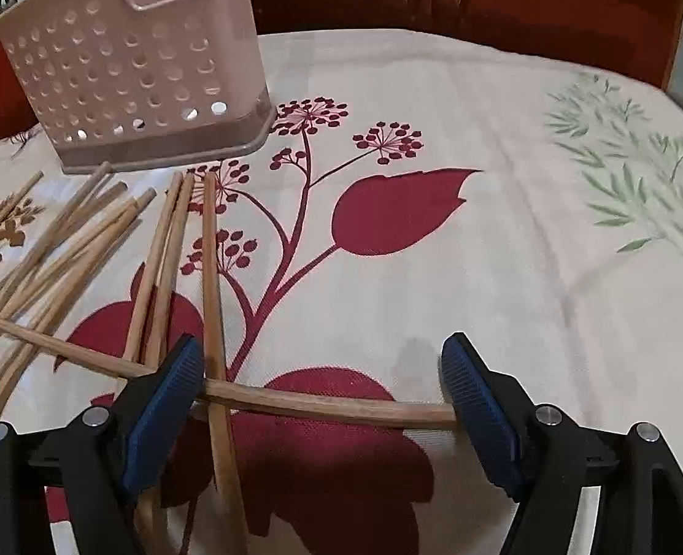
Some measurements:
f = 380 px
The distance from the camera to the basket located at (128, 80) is 0.17 metres.
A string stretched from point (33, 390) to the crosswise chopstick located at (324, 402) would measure 0.14 metres.
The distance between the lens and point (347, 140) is 0.22 metres.
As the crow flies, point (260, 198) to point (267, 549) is 0.16 metres.
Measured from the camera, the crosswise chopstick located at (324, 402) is 0.12 metres away.
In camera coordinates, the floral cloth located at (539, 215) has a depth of 0.17 metres.
